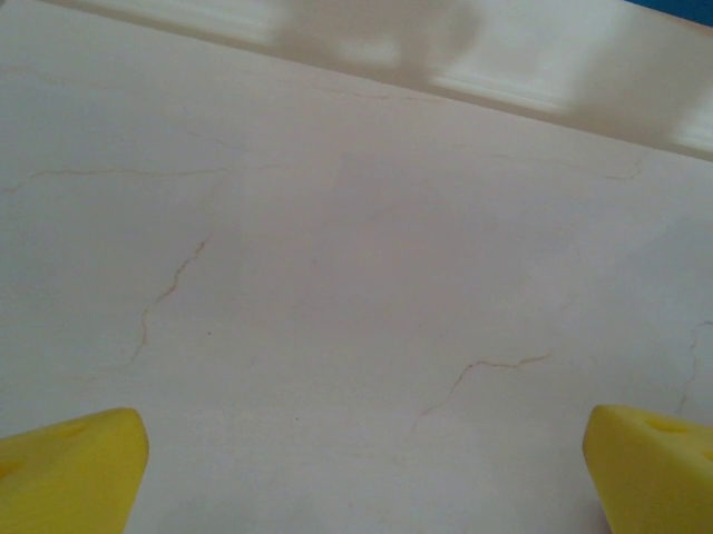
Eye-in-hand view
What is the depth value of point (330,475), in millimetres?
Maybe 257 millimetres.
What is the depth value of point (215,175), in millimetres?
Maybe 342 millimetres.
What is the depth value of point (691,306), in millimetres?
Maybe 405 millimetres.
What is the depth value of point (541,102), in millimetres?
Maybe 498 millimetres.
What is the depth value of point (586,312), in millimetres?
Maybe 369 millimetres.
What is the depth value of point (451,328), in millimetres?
Maybe 328 millimetres.
